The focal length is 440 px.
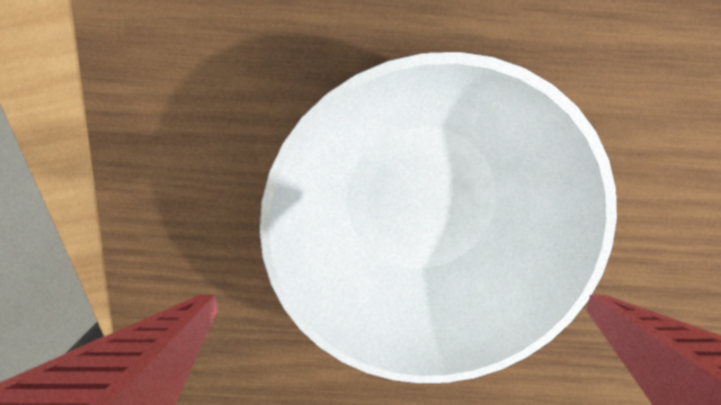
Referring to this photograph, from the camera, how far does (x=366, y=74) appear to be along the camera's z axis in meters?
0.13

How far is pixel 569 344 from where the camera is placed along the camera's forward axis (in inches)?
8.51

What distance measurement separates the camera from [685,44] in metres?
0.17

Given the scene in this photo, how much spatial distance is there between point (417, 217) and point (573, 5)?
0.10m

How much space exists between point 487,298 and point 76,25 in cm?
19.8

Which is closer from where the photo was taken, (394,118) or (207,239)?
(394,118)

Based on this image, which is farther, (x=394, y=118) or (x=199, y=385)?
(x=199, y=385)

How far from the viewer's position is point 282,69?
0.576 feet

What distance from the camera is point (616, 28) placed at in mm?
170

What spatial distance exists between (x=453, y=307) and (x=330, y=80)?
0.357 ft

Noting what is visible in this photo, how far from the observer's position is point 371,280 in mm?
191

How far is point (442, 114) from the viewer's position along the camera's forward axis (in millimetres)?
171

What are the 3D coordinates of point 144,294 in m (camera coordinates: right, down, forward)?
(-0.102, 0.044, 0.208)

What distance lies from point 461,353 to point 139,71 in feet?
0.56

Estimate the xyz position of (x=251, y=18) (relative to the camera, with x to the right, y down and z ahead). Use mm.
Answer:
(-42, -71, 170)

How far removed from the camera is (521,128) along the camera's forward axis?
6.38 inches

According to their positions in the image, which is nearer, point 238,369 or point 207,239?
point 207,239
